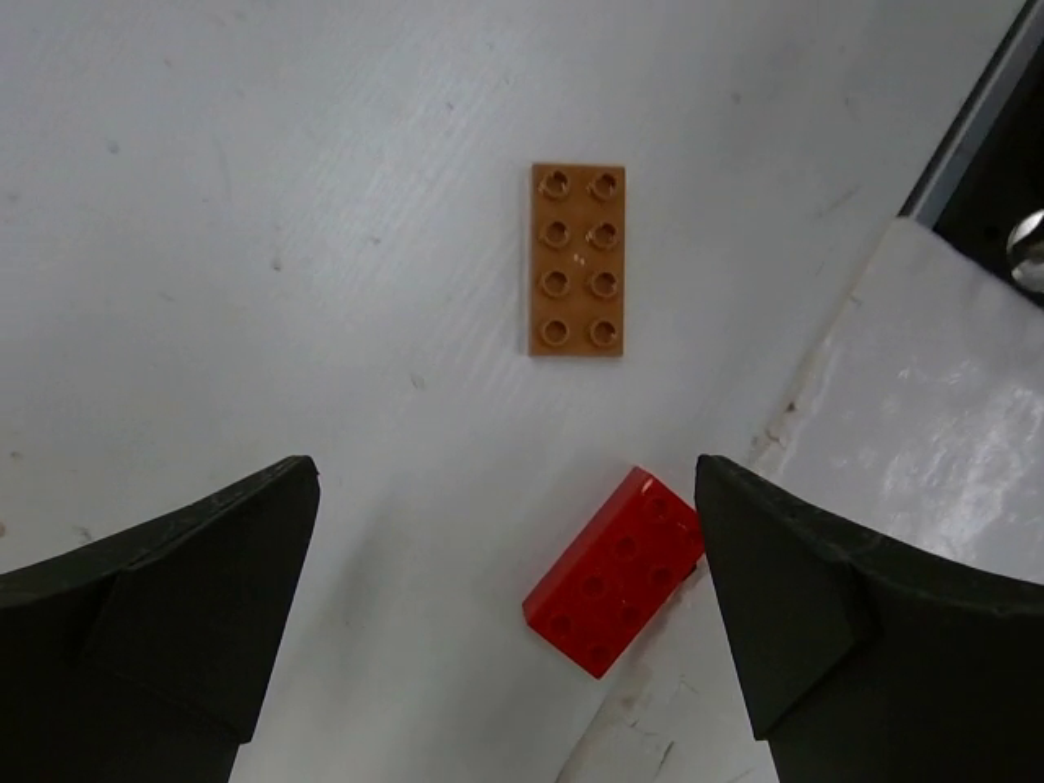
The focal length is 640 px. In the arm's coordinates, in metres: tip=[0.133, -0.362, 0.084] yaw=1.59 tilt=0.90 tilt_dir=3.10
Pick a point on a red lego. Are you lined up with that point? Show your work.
Red lego: at (637, 550)
Where the gripper would land if it went straight down: (492, 450)
Offset right in the picture ≈ 0.046 m
Offset up in the picture ≈ -0.033 m
Picture right, in the arm's axes = (cos(yaw), sin(yaw)) = (cos(1.59), sin(1.59)) = (-0.019, 1.000)
Picture up, in the arm's axes = (-sin(yaw), cos(yaw)) = (-1.000, -0.019)
Move = offset right × picture right + offset up × picture up = 0.046 × (-0.019, 1.000) + (-0.033) × (-1.000, -0.019) = (0.032, 0.047) m
Target = tip + move = (0.133, -0.362) + (0.032, 0.047) = (0.165, -0.315) m
Distance to move = √(0.032² + 0.047²) = 0.057 m
Lined up (within 0.02 m)? 0.057 ≥ 0.02, so no
